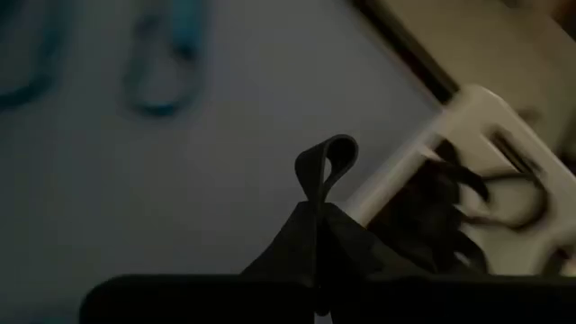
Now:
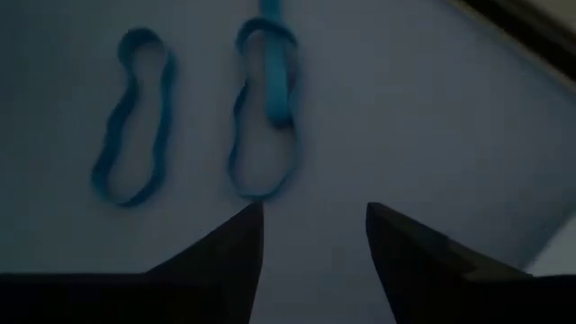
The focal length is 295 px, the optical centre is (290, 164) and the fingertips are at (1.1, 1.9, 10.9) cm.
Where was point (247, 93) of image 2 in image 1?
[153, 21]
